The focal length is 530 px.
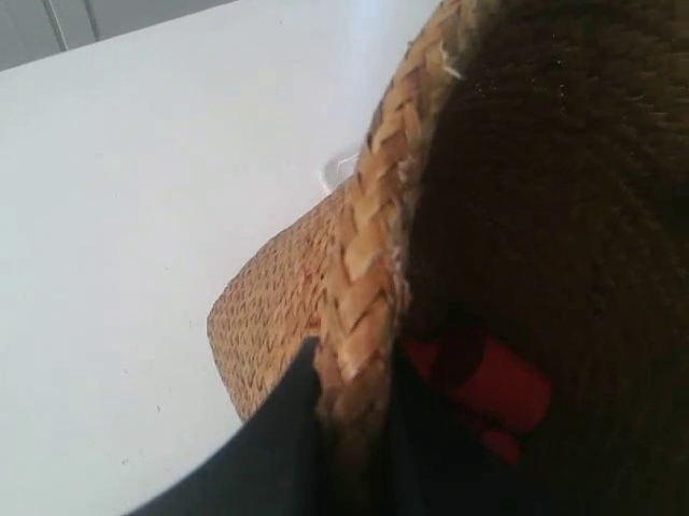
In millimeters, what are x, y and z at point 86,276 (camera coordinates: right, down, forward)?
(-206, 34, 431)

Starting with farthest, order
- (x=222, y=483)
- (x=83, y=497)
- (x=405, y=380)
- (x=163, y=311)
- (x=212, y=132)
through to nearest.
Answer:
1. (x=212, y=132)
2. (x=163, y=311)
3. (x=83, y=497)
4. (x=405, y=380)
5. (x=222, y=483)

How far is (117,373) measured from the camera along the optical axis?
1.280ft

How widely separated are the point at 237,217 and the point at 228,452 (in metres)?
0.417

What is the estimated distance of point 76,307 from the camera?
0.415 meters

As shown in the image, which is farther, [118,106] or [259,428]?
[118,106]

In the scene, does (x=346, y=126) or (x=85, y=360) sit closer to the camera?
(x=85, y=360)

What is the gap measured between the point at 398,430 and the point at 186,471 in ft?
1.083

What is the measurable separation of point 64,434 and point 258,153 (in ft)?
0.956

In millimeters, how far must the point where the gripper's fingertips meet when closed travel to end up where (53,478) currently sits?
322

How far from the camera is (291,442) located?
0.075 meters

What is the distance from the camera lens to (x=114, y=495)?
1.137 ft

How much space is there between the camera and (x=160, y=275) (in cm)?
43.9

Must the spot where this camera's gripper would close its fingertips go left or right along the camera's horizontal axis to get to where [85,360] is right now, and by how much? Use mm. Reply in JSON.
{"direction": "left", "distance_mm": 190}

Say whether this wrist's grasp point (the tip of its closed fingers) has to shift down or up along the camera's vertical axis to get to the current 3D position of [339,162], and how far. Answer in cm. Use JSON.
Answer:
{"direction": "up", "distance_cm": 10.3}

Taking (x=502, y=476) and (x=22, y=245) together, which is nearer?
(x=502, y=476)

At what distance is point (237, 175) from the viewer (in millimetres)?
507

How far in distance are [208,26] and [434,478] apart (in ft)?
2.120

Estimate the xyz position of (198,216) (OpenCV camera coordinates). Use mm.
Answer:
(-129, -16, 476)

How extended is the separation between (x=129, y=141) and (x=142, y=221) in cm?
9.8

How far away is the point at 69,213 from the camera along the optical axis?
0.462 metres

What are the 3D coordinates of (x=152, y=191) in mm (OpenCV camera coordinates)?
(-174, -39, 486)

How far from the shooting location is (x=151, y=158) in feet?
1.663

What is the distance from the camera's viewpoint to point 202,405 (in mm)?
385

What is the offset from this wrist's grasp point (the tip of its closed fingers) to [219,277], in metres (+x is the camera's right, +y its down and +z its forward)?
(-0.105, 0.005, 0.325)

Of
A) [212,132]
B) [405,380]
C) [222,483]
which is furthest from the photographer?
[212,132]

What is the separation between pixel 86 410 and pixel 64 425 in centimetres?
1.6
